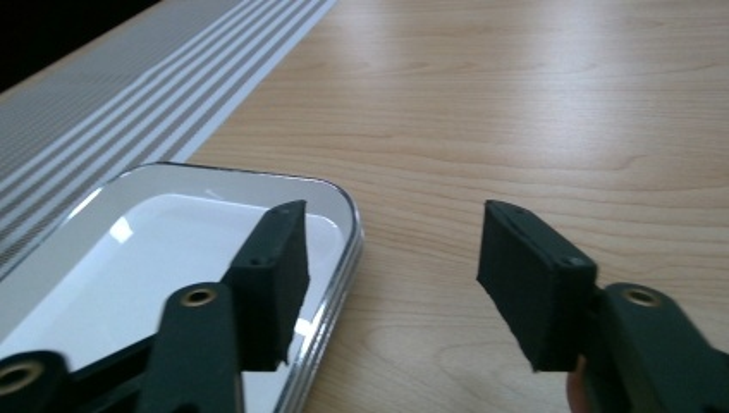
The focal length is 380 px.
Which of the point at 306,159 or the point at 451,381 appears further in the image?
the point at 306,159

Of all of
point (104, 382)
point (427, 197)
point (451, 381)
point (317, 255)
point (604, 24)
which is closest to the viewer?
point (104, 382)

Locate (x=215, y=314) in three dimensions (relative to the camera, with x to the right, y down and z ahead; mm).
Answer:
(-25, 19, 64)

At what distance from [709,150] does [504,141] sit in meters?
0.097

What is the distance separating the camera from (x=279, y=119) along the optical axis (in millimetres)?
277

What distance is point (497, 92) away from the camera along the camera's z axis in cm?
25.3

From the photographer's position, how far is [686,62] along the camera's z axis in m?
0.240

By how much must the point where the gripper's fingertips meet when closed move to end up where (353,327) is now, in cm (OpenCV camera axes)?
(-1.3, 4.4, 4.3)

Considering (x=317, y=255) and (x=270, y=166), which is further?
(x=270, y=166)

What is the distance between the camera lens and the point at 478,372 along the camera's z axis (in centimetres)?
13.5

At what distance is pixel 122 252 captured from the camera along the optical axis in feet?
0.651

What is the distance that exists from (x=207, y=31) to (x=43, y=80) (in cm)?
19.2

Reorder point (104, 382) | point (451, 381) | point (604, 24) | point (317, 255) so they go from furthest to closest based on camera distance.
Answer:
point (604, 24) → point (317, 255) → point (451, 381) → point (104, 382)

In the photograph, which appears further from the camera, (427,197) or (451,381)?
(427,197)

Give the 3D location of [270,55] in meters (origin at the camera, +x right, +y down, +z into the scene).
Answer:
(-0.090, -0.145, 0.359)

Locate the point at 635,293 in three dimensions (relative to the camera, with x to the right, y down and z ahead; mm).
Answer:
(49, 16, 67)

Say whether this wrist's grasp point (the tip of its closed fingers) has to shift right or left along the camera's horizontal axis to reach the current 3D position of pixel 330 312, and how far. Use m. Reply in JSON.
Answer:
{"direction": "left", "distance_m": 0.020}

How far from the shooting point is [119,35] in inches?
19.29

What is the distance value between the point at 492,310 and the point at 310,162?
0.139 meters

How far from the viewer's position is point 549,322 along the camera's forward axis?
0.235 feet

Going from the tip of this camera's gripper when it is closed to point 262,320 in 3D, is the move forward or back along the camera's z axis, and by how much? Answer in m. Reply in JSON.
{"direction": "back", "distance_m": 0.038}

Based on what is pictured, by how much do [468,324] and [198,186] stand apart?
156mm

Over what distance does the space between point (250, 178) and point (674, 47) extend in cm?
29.3

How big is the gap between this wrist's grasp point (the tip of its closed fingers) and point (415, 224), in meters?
0.077

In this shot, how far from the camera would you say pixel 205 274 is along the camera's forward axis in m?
0.179

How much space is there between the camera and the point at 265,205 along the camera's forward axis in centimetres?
19.5

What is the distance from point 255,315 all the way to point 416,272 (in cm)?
10.5
